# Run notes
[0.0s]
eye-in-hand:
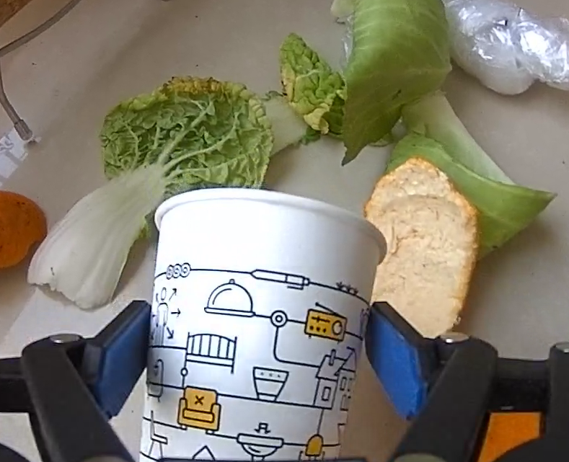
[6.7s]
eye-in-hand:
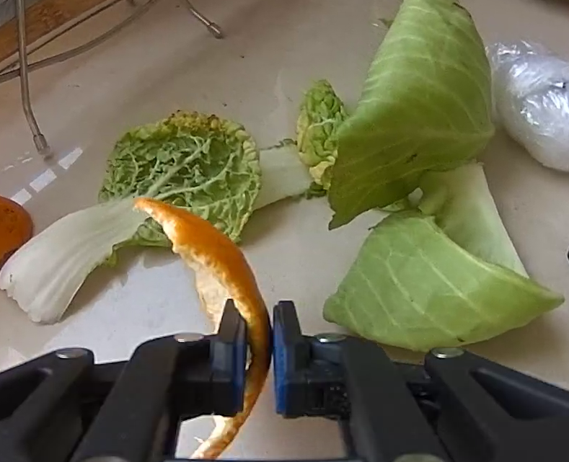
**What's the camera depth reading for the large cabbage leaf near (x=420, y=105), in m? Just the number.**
0.204

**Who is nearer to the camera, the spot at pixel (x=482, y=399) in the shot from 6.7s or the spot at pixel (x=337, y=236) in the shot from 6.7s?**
spot at pixel (x=482, y=399) in the shot from 6.7s

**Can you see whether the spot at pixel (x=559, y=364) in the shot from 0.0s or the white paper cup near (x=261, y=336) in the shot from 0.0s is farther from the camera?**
white paper cup near (x=261, y=336) in the shot from 0.0s

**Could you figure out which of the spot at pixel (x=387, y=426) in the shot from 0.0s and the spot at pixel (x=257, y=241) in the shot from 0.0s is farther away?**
spot at pixel (x=387, y=426) in the shot from 0.0s

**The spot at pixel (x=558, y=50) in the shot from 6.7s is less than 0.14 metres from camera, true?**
Nope.

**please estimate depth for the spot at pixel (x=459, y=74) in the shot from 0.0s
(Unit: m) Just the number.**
0.306

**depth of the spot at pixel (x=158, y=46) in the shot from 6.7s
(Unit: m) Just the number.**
0.347

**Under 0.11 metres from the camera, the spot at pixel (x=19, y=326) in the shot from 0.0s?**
Nope.

